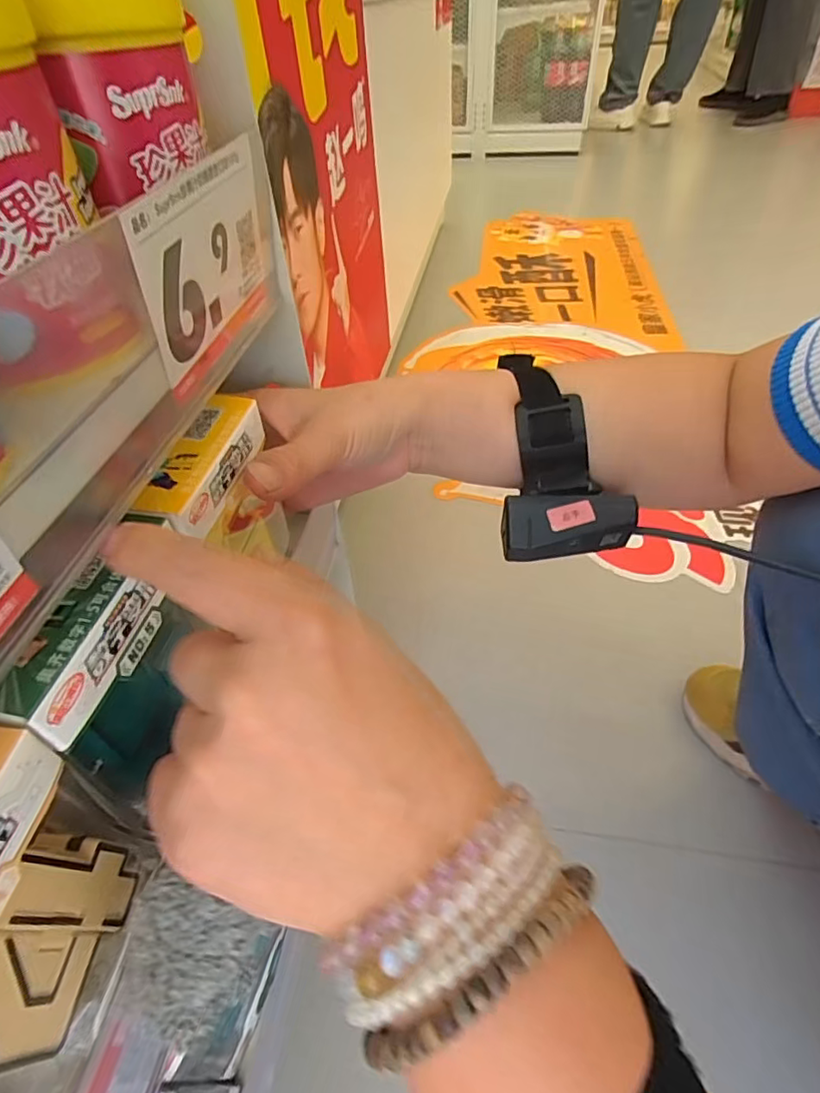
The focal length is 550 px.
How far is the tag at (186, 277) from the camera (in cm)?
19.5
